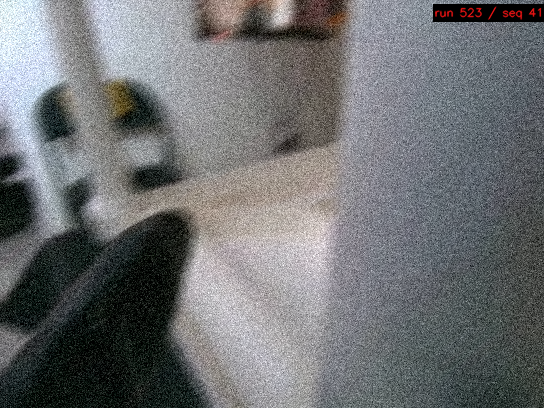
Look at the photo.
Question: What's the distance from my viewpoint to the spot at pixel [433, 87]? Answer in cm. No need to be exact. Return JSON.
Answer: {"answer_cm": 5}

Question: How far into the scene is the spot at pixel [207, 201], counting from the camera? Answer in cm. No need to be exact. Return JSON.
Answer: {"answer_cm": 35}

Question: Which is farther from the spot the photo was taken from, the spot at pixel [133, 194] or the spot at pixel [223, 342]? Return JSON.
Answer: {"answer": "spot at pixel [133, 194]"}

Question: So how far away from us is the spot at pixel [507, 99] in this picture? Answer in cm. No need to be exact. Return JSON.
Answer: {"answer_cm": 4}

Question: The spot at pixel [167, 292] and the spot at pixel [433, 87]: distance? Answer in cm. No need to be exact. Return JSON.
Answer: {"answer_cm": 6}

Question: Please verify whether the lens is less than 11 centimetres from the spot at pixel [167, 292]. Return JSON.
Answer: {"answer": true}

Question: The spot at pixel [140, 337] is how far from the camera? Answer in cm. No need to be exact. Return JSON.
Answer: {"answer_cm": 6}

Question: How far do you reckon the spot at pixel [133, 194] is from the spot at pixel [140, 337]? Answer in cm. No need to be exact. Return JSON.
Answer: {"answer_cm": 34}

